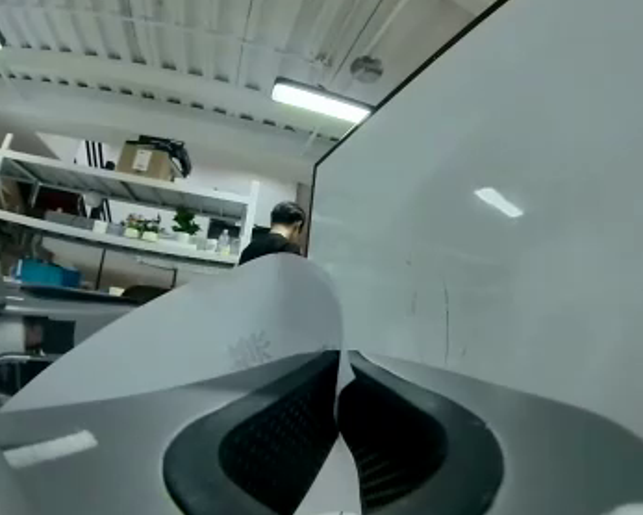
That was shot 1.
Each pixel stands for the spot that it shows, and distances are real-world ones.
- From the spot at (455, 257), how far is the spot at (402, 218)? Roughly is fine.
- 15 cm.
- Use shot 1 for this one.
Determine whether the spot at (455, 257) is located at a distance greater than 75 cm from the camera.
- No.
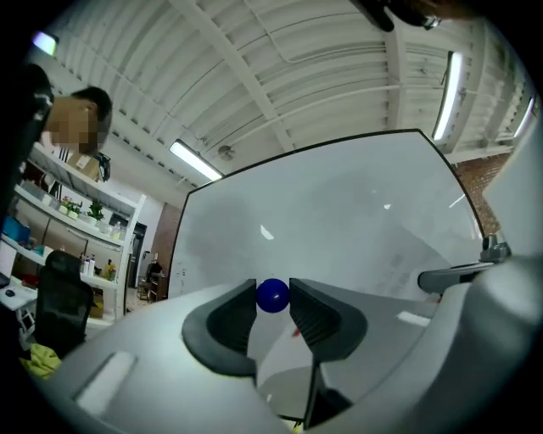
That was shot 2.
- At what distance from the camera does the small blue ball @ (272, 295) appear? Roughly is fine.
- 9 cm.
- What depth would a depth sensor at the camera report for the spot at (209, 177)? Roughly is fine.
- 159 cm.
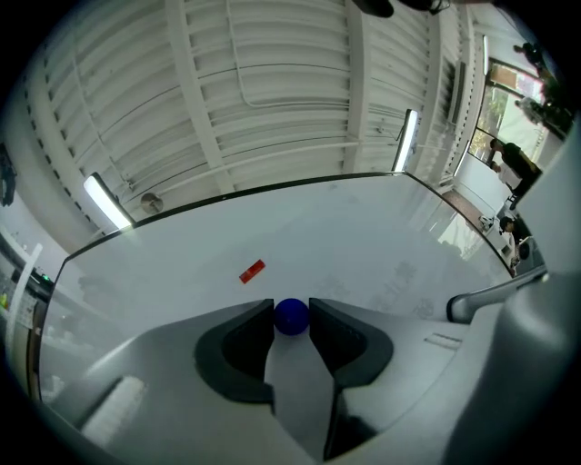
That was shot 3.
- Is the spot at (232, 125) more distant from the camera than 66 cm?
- Yes.
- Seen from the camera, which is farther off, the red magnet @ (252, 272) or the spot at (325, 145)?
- The spot at (325, 145).
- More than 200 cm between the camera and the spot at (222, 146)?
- No.
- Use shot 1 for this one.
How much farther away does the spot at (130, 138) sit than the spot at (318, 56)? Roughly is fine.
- 57 cm.
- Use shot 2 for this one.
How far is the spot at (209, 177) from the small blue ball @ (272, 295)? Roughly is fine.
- 181 cm.
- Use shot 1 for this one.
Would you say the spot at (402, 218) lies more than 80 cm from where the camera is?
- No.
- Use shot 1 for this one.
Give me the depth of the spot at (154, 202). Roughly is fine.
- 209 cm.
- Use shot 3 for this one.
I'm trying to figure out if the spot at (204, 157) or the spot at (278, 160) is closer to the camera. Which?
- The spot at (204, 157).
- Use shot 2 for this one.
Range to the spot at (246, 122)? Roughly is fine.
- 132 cm.
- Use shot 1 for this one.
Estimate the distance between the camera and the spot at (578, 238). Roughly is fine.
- 21 cm.
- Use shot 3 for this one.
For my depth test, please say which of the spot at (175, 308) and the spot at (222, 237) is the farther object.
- The spot at (222, 237).
